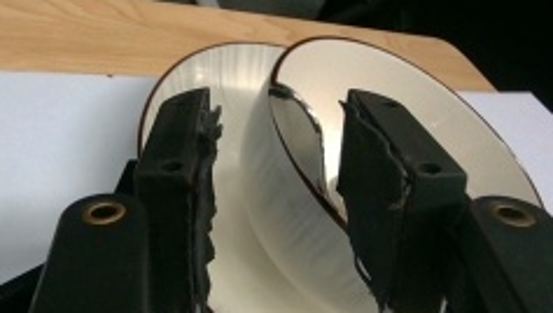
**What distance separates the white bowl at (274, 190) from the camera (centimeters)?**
approximately 15.5 cm

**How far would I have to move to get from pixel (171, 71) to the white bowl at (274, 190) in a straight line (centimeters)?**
approximately 8.4 cm

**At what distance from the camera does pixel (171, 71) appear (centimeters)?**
approximately 21.0 cm

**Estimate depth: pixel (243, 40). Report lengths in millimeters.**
approximately 354 mm

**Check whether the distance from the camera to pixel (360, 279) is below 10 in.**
yes

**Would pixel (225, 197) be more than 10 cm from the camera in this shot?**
yes

